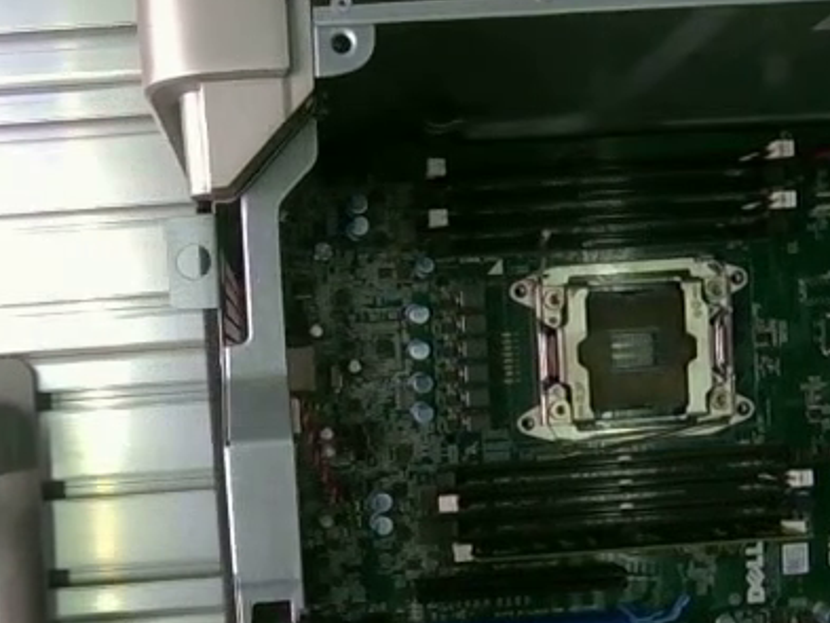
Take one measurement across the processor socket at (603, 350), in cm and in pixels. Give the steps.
True size ~ 8.5 cm
Endpoints: (534, 354), (732, 343)
Apparent size = sqrt((732 - 534)**2 + (354 - 343)**2) = 198 px
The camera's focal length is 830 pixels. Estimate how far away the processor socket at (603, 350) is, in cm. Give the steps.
Distance = focal length * true size / apparent size = 830 * 8.5 / 198 = 35.6 cm
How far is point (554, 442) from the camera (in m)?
0.35
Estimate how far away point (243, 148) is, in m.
0.20
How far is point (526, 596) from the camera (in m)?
0.35
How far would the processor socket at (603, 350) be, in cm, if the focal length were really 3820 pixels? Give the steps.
Distance = focal length * true size / apparent size = 3820 * 8.5 / 198 = 164.0 cm
